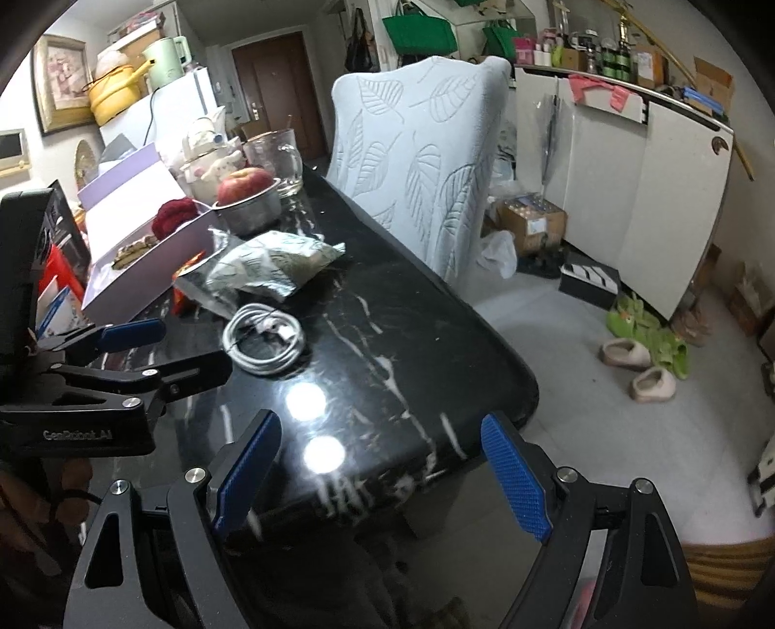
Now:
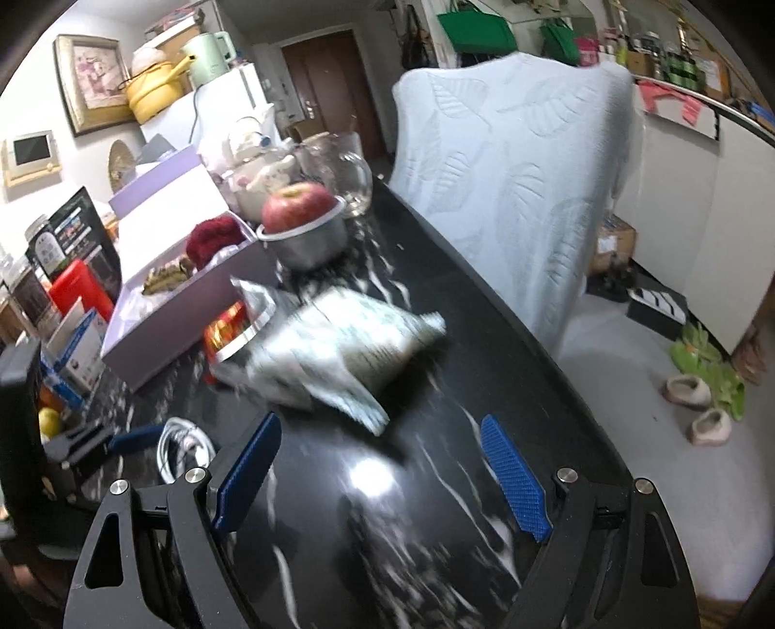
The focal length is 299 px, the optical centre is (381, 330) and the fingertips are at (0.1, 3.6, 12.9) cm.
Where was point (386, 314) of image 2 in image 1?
[302, 239]
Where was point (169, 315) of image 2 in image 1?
[140, 272]
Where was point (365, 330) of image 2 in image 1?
[287, 248]
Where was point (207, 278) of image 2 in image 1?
[171, 240]
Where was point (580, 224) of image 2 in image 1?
[466, 184]
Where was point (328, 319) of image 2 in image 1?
[262, 244]
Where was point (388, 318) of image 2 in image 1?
[303, 241]
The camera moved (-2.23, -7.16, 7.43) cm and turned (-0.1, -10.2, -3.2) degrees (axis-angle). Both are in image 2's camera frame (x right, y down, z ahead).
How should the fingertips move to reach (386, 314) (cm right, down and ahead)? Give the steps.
In image 1: (302, 239)
Lens distortion: too large to triangulate
Depth by eye ≈ 17.9 cm
Right of the camera = (x − centre x) × depth ÷ focal length = (386 − 381) × 17.9 ÷ 299 = 0.3 cm
Down from the camera = (y − centre y) × depth ÷ focal length = (314 − 330) × 17.9 ÷ 299 = -1.0 cm
From the fingertips = (right, down, depth) − fingertips = (0.3, -1.0, 17.9) − (0.1, 3.6, 12.9) = (0.2, -4.6, 5.0) cm
Would closing now pinch that exact spot? no
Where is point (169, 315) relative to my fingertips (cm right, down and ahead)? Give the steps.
In image 1: (140, 272)
Lens distortion: too large to triangulate
Depth by eye ≈ 24.3 cm
Right of the camera ≈ -21.1 cm
Down from the camera ≈ -1.5 cm
From the fingertips = (right, down, depth) − fingertips = (-21.1, -1.5, 24.3) − (0.1, 3.6, 12.9) = (-21.2, -5.1, 11.4) cm
Would closing now pinch that exact spot? no
